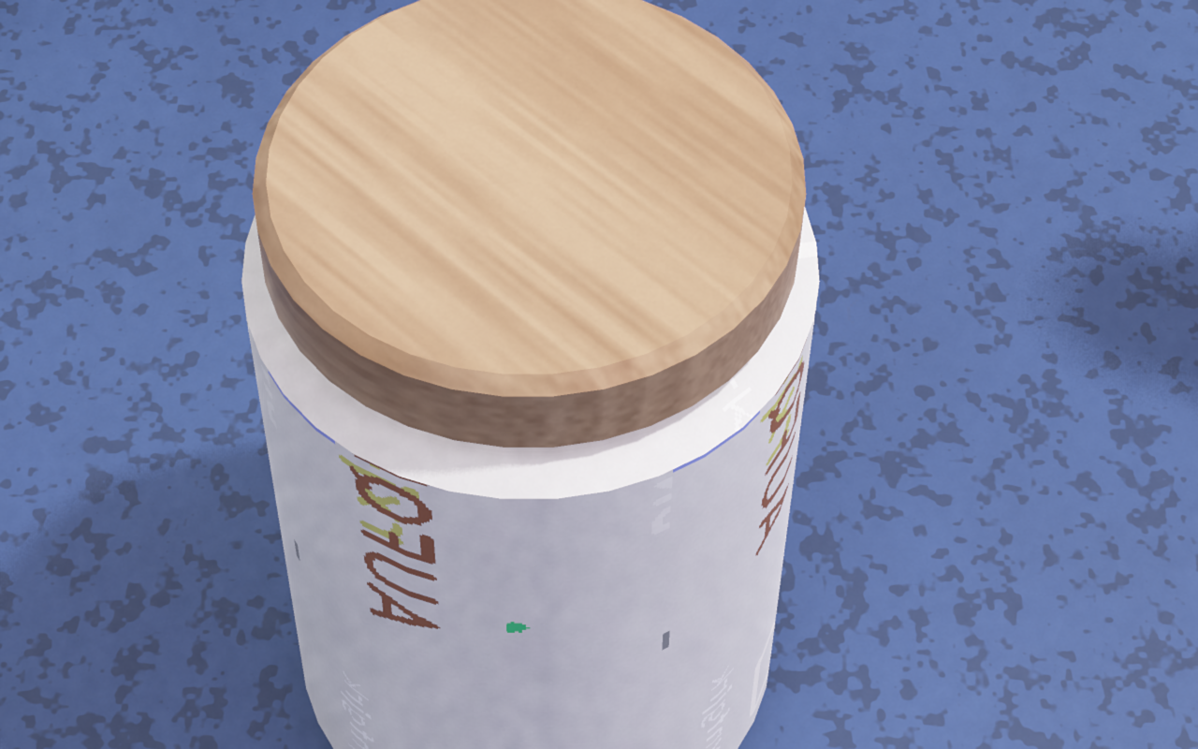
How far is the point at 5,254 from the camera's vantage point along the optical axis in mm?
487

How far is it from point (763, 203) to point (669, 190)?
1.3cm

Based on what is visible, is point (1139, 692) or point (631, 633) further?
point (1139, 692)

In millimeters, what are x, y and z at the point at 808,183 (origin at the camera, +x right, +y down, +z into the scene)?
(42, -38, 500)

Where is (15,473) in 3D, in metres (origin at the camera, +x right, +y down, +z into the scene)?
(-0.107, 0.018, 0.455)

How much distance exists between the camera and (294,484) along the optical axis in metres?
0.353

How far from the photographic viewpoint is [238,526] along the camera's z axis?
44.9 centimetres

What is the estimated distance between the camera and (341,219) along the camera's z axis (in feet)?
1.072

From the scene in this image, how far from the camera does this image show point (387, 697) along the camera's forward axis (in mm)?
378

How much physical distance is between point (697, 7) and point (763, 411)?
21.3 centimetres

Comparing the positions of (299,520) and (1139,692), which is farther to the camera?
(1139,692)

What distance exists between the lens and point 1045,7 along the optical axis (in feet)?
1.745

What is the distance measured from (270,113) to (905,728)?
7.34 inches

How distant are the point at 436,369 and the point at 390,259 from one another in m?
0.019

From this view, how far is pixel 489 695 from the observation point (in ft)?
1.200

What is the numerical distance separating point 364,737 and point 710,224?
4.56 inches

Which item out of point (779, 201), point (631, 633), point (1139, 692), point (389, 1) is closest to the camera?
point (779, 201)

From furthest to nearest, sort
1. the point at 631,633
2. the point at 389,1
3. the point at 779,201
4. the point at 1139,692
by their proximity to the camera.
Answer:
the point at 389,1, the point at 1139,692, the point at 631,633, the point at 779,201

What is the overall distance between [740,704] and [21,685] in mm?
125

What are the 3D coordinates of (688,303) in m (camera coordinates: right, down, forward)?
(0.011, -0.009, 0.319)

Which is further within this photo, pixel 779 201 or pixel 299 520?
pixel 299 520

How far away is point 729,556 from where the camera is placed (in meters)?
0.357

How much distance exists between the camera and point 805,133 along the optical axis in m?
0.509
